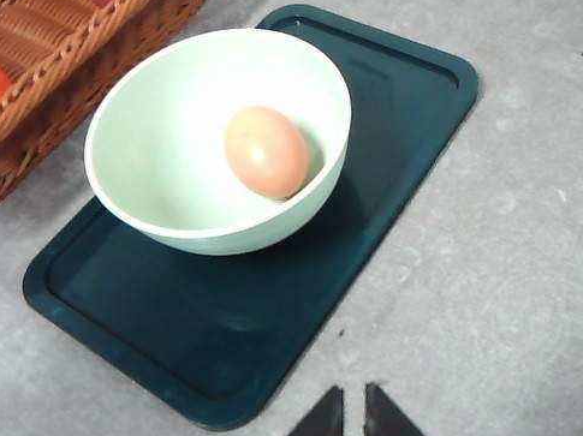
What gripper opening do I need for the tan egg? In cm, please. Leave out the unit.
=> 4.5
